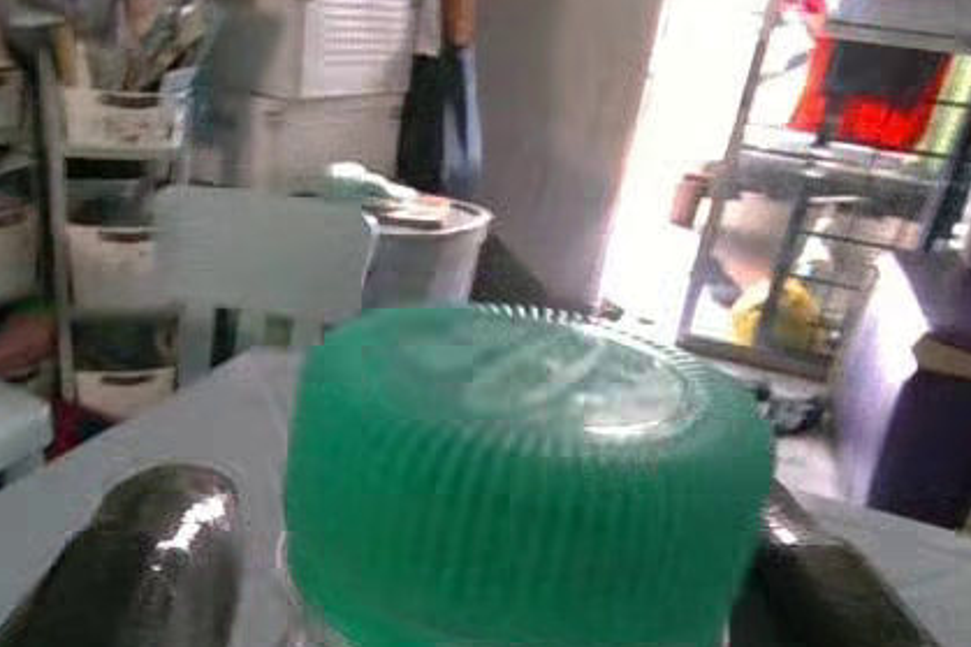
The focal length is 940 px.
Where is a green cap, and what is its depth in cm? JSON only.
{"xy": [529, 490], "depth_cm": 6.0}
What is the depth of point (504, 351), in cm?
7.6
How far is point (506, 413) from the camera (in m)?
0.06
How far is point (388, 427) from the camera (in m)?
0.06
